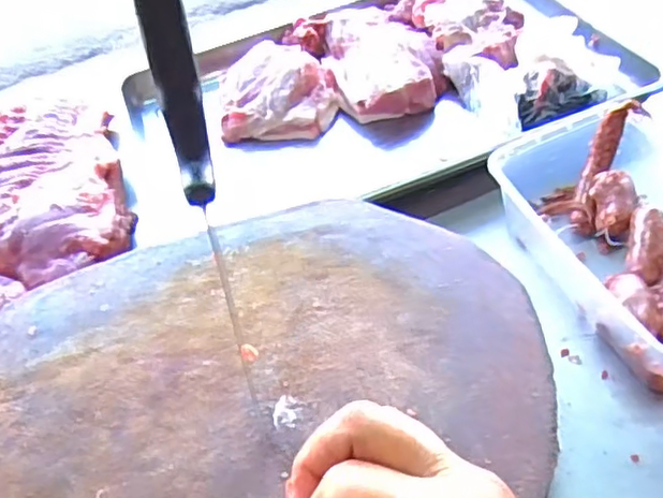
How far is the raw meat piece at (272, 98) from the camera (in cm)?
82.3
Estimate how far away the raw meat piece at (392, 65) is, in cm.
83.8
